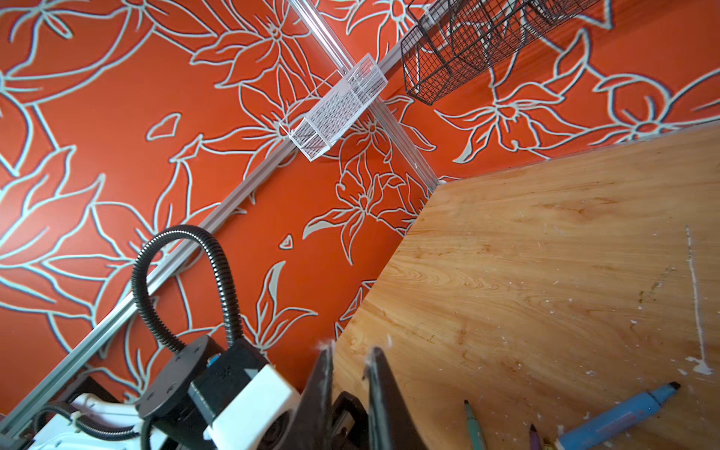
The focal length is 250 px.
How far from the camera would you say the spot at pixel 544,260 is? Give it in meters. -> 0.417 m
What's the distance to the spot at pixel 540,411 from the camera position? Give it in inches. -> 11.6 in
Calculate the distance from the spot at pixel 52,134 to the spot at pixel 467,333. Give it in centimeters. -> 83.4 cm
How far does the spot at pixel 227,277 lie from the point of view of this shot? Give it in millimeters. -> 161 mm
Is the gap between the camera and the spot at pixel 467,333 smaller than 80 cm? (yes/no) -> Yes
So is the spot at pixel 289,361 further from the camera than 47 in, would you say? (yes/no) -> No
